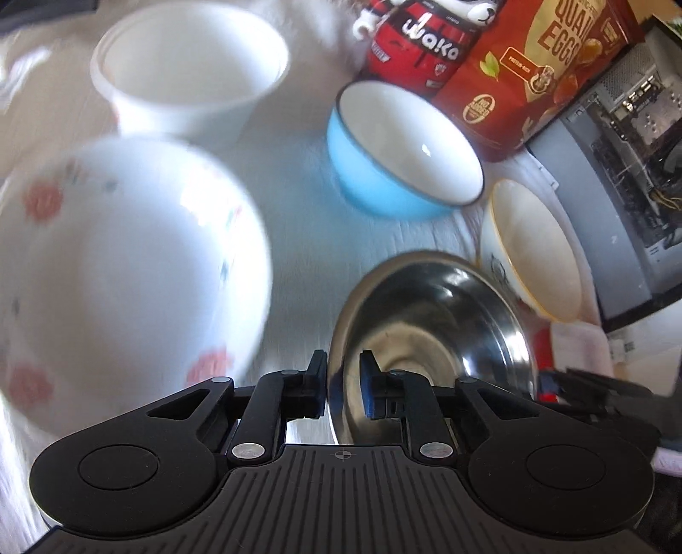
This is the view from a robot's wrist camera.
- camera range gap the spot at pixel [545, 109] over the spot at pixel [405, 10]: 8.6 cm
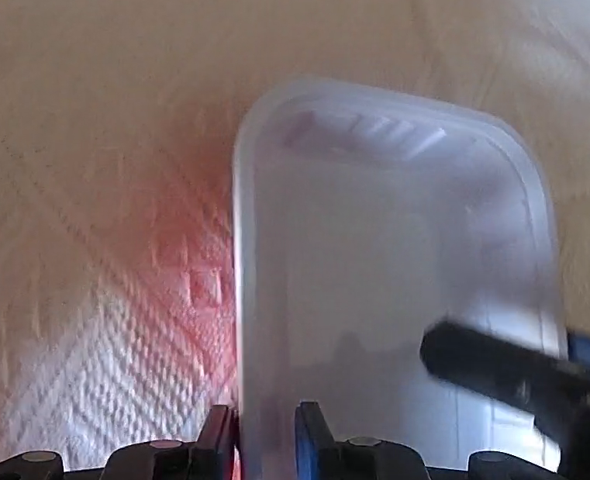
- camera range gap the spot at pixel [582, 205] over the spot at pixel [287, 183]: 7.9 cm
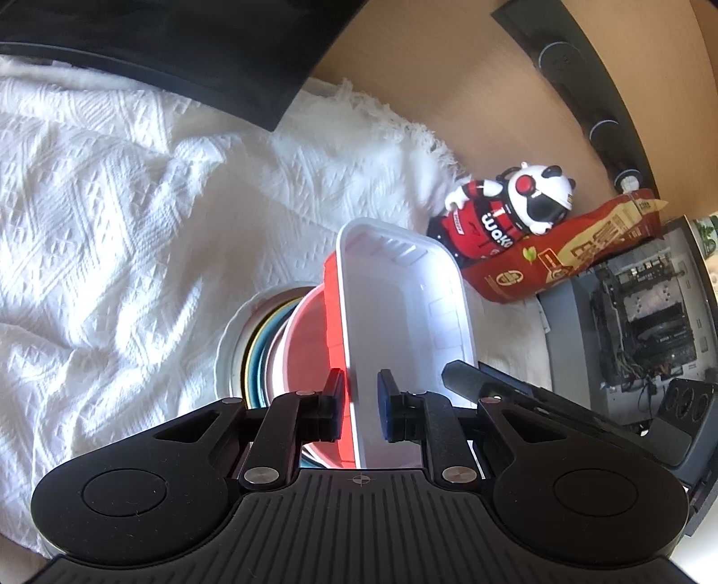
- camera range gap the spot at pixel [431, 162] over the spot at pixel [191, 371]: 19.8 cm
